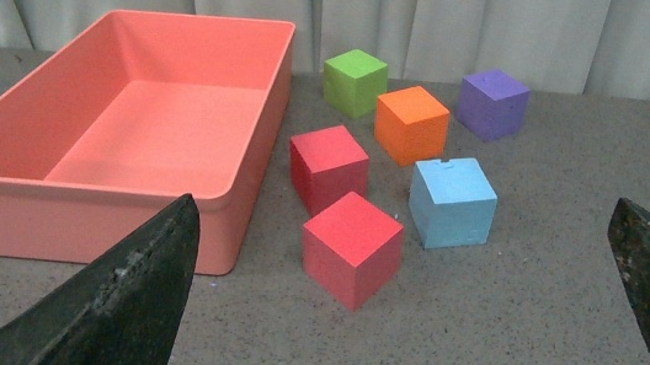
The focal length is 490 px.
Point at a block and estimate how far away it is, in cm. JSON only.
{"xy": [351, 240], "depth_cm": 38.9}
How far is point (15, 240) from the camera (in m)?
0.408
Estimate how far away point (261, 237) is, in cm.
46.0
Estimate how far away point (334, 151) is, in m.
0.477
